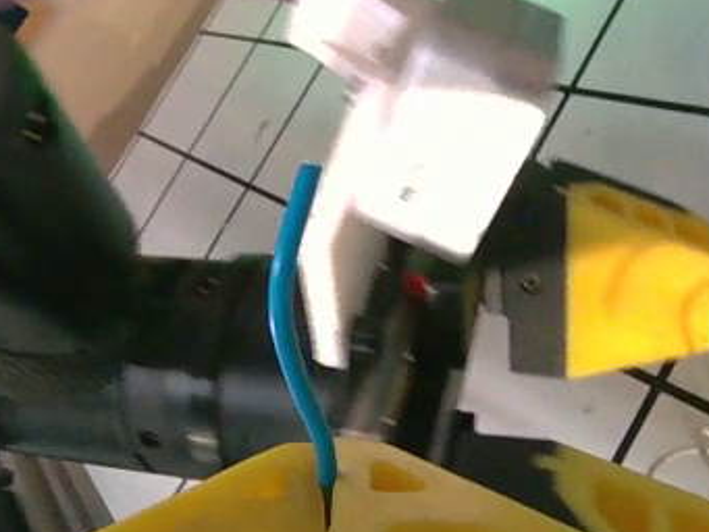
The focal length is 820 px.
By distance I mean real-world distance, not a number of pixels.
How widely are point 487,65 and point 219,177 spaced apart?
0.42 m

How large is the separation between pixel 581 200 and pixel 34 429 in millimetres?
148

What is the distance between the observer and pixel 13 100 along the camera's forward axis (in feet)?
0.47

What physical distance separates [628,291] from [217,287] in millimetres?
106

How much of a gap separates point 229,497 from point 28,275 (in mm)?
96

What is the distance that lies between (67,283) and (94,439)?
48 mm

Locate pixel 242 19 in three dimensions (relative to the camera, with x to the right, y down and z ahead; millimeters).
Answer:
(-88, -193, 626)

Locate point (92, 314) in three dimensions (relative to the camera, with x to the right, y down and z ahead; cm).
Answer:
(-5.7, 1.0, 17.7)

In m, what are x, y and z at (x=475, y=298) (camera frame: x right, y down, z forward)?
(0.028, 0.007, 0.198)

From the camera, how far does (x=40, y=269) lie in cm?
15.9

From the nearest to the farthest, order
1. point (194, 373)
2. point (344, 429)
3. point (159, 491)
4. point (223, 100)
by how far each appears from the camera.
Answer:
point (344, 429)
point (194, 373)
point (159, 491)
point (223, 100)

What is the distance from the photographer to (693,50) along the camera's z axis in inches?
12.79

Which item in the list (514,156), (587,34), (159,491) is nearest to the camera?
(514,156)

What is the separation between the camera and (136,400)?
0.19m

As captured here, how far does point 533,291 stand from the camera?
0.22m

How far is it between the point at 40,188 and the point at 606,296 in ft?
0.47

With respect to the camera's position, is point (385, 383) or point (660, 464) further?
point (660, 464)

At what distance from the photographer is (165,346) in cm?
18.8

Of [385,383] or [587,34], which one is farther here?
[587,34]

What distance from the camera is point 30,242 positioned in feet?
0.51

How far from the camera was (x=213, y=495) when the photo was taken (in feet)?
0.26

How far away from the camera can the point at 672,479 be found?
0.27 meters
